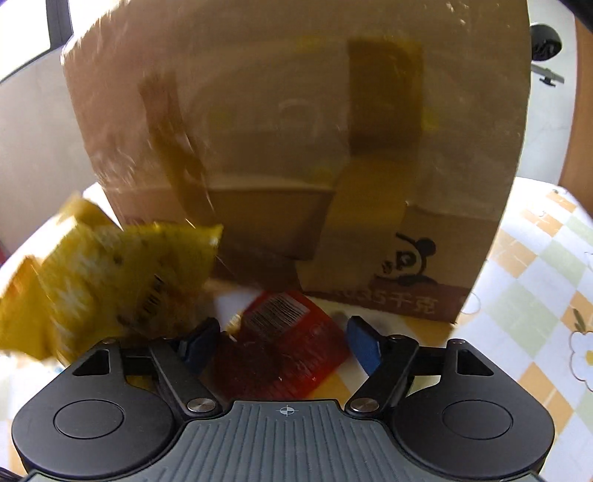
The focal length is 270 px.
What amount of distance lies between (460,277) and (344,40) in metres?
0.125

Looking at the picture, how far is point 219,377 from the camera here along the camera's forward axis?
150 mm

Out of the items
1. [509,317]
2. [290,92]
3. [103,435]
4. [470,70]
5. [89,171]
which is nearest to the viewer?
[103,435]

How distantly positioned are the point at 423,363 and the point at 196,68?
0.502 ft

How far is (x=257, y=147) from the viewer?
0.120 meters

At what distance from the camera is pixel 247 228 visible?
0.157 m

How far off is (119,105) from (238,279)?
0.149 m

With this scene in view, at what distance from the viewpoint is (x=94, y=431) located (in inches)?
1.59

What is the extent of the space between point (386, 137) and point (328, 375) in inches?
4.80

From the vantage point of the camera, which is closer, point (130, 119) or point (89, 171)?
point (130, 119)

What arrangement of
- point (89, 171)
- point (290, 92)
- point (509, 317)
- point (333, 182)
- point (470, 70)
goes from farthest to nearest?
point (89, 171) → point (509, 317) → point (333, 182) → point (290, 92) → point (470, 70)

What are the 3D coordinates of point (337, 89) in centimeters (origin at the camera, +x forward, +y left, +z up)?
(9.0, -2.1, 6.4)

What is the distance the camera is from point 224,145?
125 mm

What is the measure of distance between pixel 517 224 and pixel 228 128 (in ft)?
0.960

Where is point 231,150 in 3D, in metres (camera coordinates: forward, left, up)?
(0.126, 0.025, 0.053)

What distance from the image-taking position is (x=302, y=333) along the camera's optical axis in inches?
6.07

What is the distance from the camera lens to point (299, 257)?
6.25 inches

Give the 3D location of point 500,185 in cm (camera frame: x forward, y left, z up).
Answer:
(8.7, -9.2, 3.1)

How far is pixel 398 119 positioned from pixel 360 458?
106 millimetres

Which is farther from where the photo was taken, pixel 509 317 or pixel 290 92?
pixel 509 317

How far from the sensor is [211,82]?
0.340 ft

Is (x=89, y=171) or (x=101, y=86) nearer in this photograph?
(x=101, y=86)

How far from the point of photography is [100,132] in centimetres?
15.2
